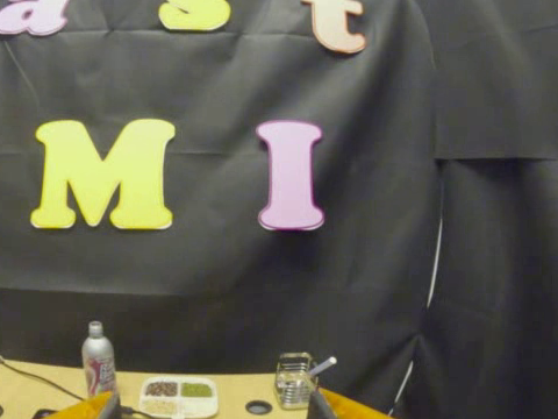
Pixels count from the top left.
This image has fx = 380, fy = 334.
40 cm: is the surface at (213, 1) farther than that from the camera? yes
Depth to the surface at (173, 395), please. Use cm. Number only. 60.2
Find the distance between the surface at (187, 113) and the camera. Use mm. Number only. 822
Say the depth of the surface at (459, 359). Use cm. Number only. 74.2
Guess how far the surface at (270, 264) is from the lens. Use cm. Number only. 83.9
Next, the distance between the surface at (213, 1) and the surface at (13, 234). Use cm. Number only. 83.5
